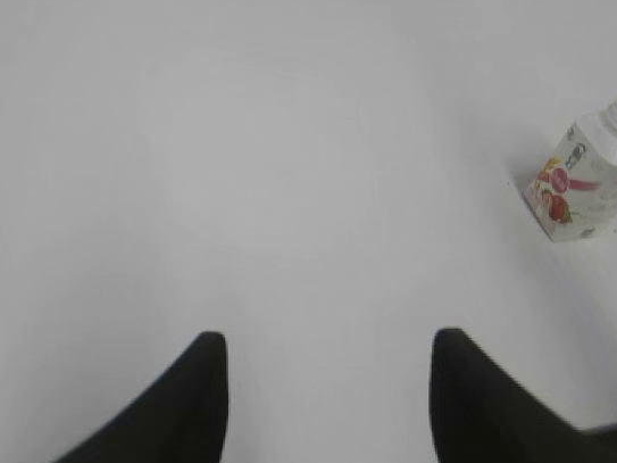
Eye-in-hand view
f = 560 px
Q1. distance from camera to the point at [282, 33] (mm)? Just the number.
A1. 642

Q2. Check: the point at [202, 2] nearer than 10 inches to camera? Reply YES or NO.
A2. NO

